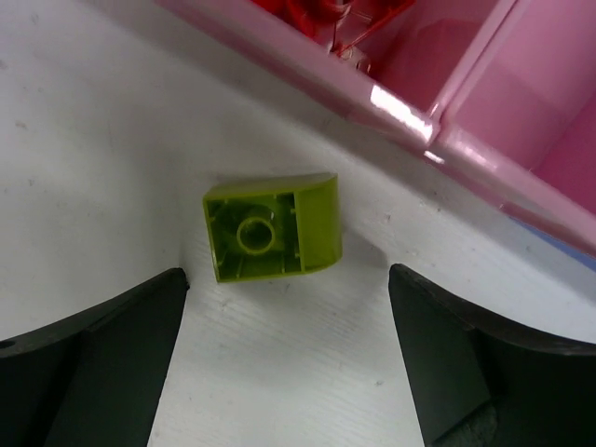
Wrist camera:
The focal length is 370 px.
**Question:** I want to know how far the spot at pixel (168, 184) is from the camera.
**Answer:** 14.0cm

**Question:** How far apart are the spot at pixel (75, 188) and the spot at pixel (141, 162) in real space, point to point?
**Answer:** 2.7cm

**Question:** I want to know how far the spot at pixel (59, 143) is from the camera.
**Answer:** 13.3cm

